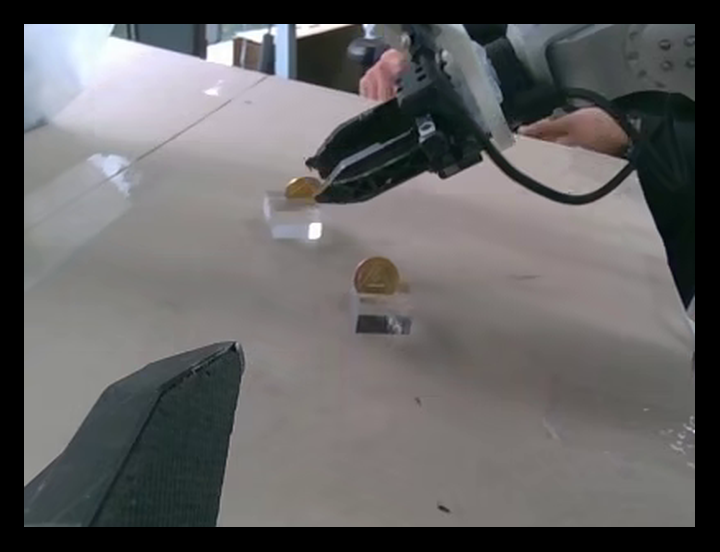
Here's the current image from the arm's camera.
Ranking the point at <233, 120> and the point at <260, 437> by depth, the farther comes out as the point at <233, 120>.
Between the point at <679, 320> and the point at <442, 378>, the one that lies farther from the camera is the point at <679, 320>.
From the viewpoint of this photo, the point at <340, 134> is 355 millimetres away.
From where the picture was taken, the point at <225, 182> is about 445 millimetres away.
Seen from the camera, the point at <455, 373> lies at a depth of 302 millimetres.
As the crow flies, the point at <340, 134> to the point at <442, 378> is 144 millimetres.
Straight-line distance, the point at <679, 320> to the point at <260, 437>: 273 millimetres.
